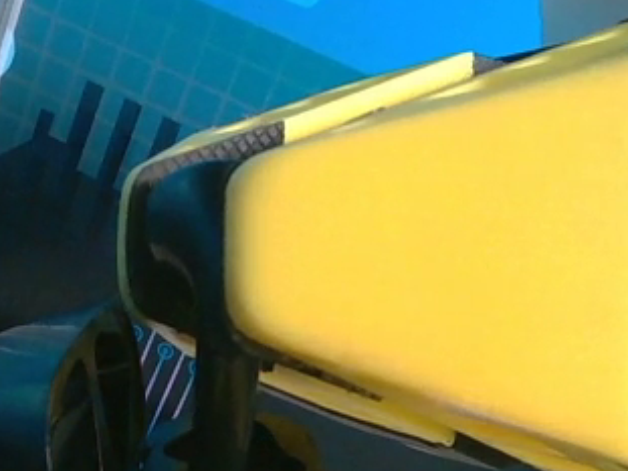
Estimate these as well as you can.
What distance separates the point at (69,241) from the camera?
78.1 centimetres.
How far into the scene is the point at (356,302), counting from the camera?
6.5 centimetres.
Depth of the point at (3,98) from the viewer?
77.5 centimetres.
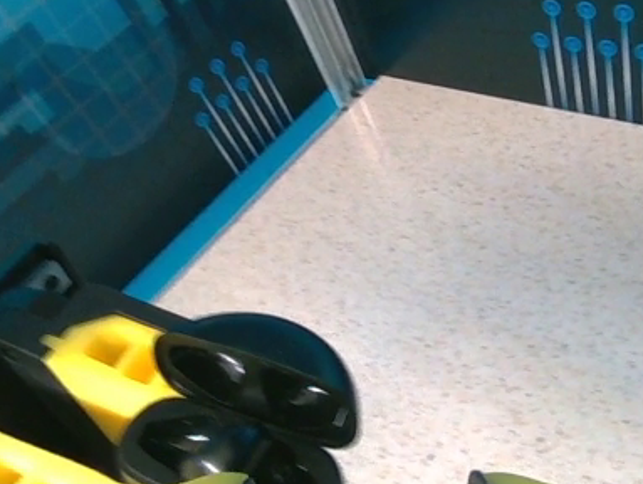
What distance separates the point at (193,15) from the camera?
79.0 centimetres.
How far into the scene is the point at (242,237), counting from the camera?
79.1 centimetres.
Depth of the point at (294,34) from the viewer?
89.5 centimetres.
